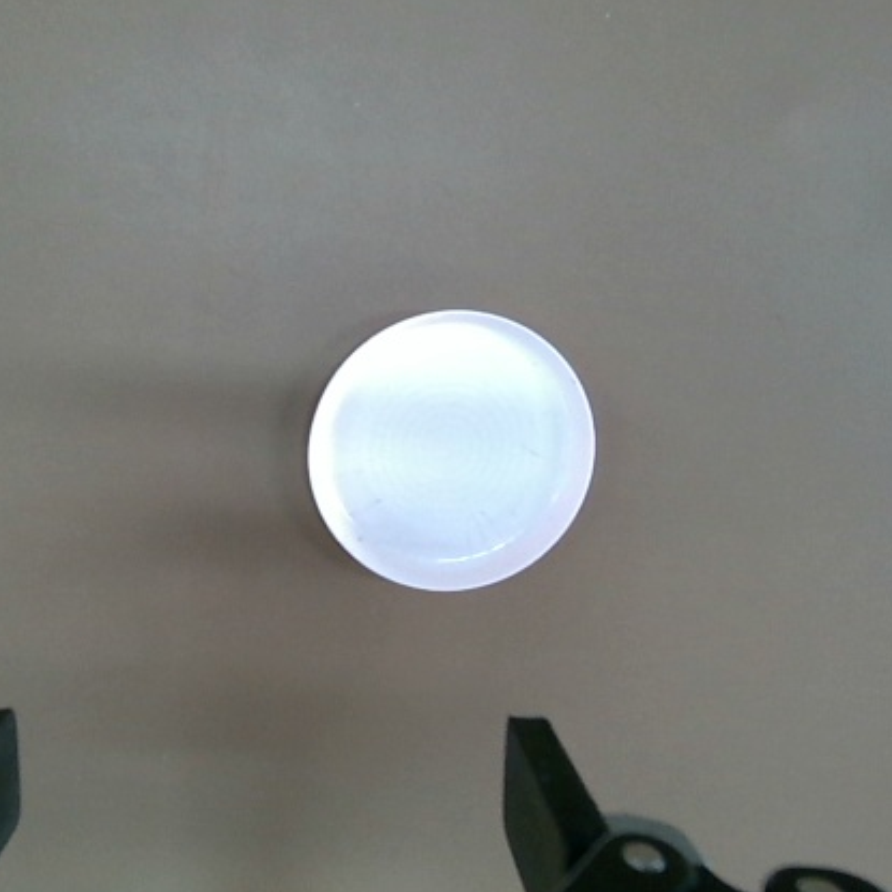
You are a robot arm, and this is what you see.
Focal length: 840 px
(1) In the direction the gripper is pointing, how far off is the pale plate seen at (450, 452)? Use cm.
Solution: 38.7 centimeters
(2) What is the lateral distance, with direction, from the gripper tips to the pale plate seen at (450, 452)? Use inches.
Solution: right by 3.8 inches
